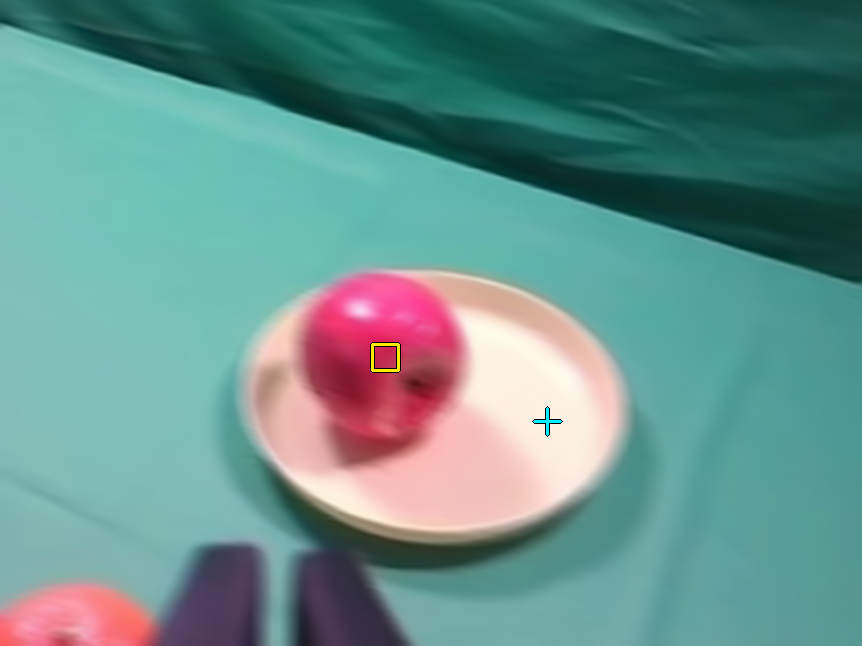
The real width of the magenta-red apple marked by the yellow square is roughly 7.6 cm.
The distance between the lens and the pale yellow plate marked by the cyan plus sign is 62.8 cm.
